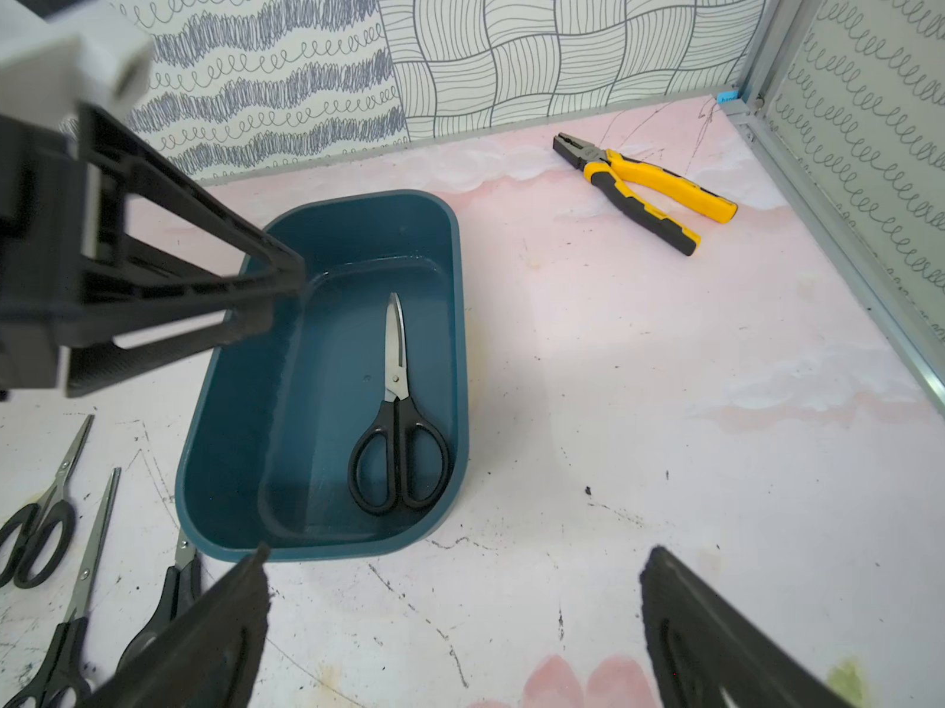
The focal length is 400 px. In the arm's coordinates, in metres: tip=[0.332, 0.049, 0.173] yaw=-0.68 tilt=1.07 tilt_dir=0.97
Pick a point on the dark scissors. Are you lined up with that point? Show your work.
Dark scissors: pixel (59, 677)
Going straight down, the gripper lands at: (488, 611)
Offset right in the picture ≈ -0.252 m
Offset up in the picture ≈ -0.032 m
Picture right, in the arm's axes = (cos(yaw), sin(yaw)) = (cos(-0.68), sin(-0.68)) = (0.778, -0.629)
Picture up, in the arm's axes = (-sin(yaw), cos(yaw)) = (0.629, 0.778)
Move = offset right · picture right + offset up · picture up = -0.252 · (0.778, -0.629) + (-0.032) · (0.629, 0.778) = (-0.216, 0.134) m
Goal = tip + move = (0.332, 0.049) + (-0.216, 0.134) = (0.116, 0.183) m
Distance to move = √((-0.216)² + 0.134²) = 0.254 m
Lined up (within 0.02 m)? 0.254 ≥ 0.02, so no
